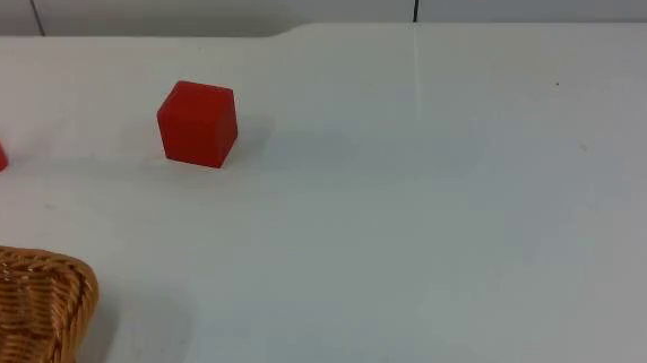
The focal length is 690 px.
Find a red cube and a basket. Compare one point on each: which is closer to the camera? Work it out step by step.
Red cube: pixel (196, 117), depth ≈ 55.8 cm
Basket: pixel (27, 299), depth ≈ 45.2 cm
Comparison: 45.2 < 55.8
Closer to the camera: basket
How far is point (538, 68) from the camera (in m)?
0.686
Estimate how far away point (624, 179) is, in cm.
57.8
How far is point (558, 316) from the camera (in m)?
0.485
